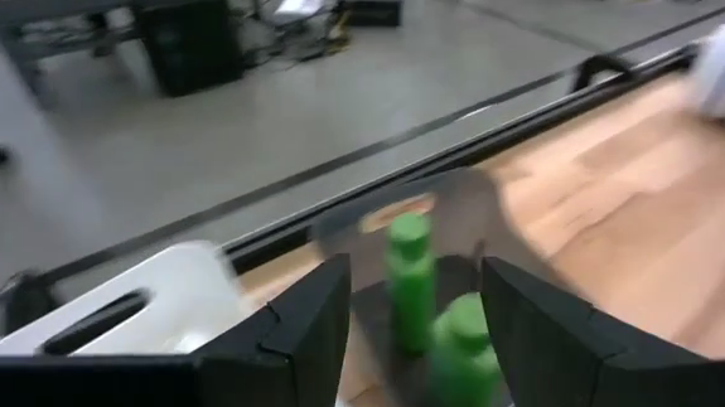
The camera's distance to pixel (x=319, y=27) comes out to 3.0 m.
The direct distance between pixel (x=319, y=27) and pixel (x=75, y=228) works out to 2.2 m.
From the lens, pixel (x=455, y=82) is about 2.4 m away.
From the camera's viewpoint, the closer of pixel (x=62, y=39) and pixel (x=690, y=309) is pixel (x=690, y=309).
Pixel (x=392, y=127) appears at a camera distance of 2.1 m.
The distance from the camera to pixel (x=337, y=10) is 3.1 m.
Looking through the camera, pixel (x=75, y=228) is about 1.6 m away.
